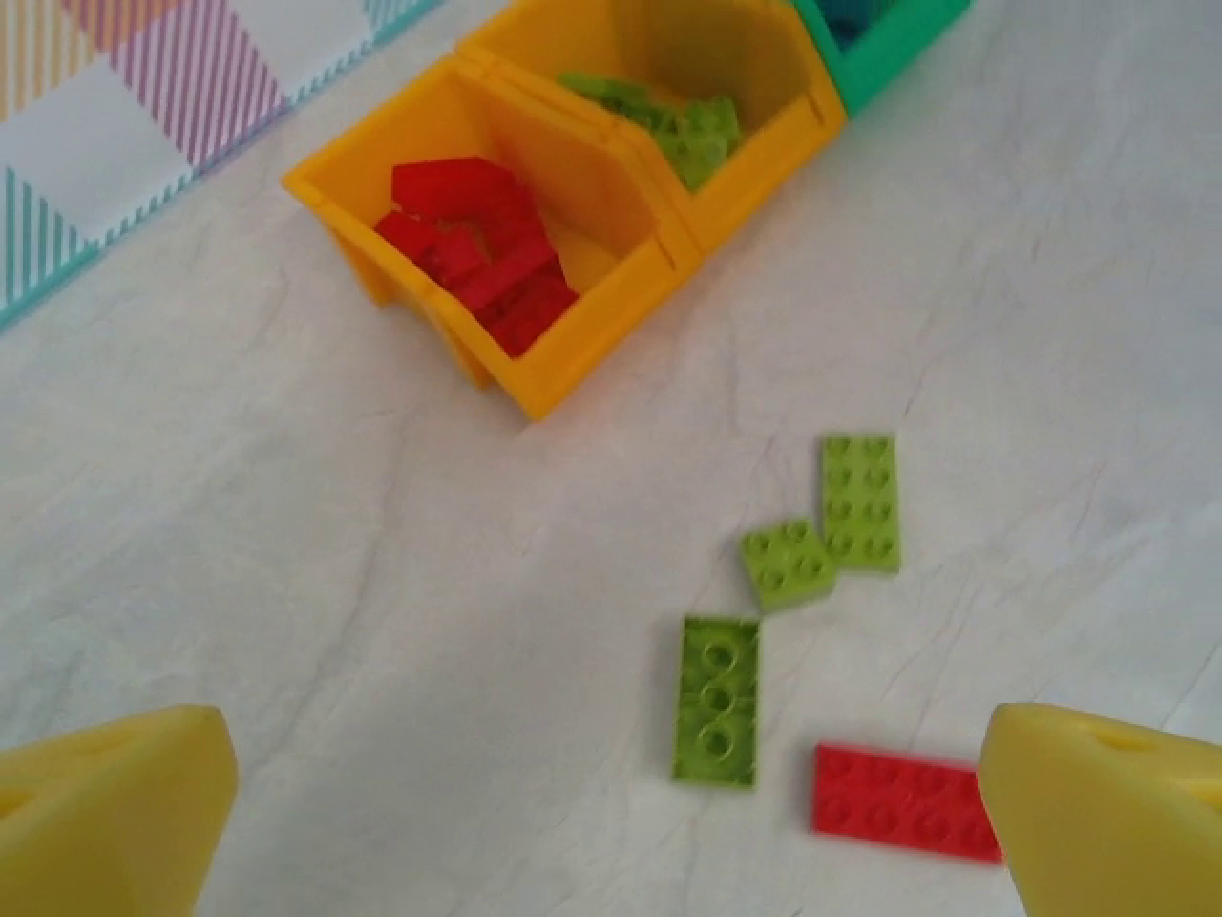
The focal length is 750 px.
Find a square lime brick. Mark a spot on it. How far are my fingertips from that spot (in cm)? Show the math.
Where the fingertips would meet: pixel (606, 744), depth ≈ 9.3 cm
Square lime brick: pixel (787, 564), depth ≈ 30.8 cm
Ahead = object depth - fingertip depth = 30.8 - 9.3 = 21.5 cm
Right of the fingertips ≈ 7.6 cm
Down from the fingertips ≈ 0.7 cm
Straight-line distance = sqrt(ahead^2 + right^2 + down^2) = sqrt(21.5^2 + 7.6^2 + 0.7^2) = 22.8 cm
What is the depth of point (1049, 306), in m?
0.364
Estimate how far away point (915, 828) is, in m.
0.258
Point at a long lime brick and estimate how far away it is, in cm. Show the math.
Pixel: (716, 698)
Edges: (713, 784), (721, 618)
Apparent size = sqrt((721 - 713)^2 + (784 - 618)^2) = 166 px
True size ≈ 6.2 cm
Distance = focal length * true size / apparent size = 750 * 6.2 / 166 = 28.0 cm
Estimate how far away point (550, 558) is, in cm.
34.6
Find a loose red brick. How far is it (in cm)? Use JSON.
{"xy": [902, 799], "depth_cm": 26.3}
